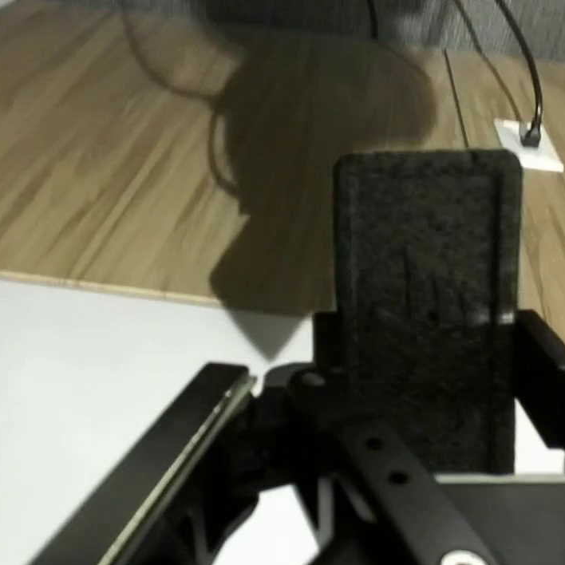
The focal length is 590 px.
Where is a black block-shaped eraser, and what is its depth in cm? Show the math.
Position in the image: (428, 231)
Endpoints: (336, 308), (514, 311)
Size in pixels = sqrt((514 - 336)^2 + (311 - 308)^2) = 178 px
Actual size ≈ 5.0 cm
Distance = focal length * actual size / size in pixels = 590 * 5.0 / 178 = 16.6 cm
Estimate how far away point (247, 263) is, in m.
0.601
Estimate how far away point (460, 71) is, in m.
1.095
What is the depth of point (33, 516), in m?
0.394
